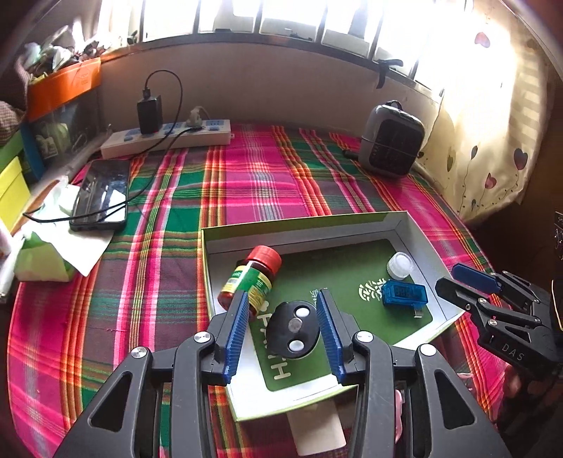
Figure out whether pixel (146, 160) or pixel (244, 379) is nearer the camera.

pixel (244, 379)

pixel (119, 169) further than 400 millimeters from cam
(yes/no)

no

Distance from camera to pixel (269, 348): does it exceed 70 millimeters? (yes/no)

yes

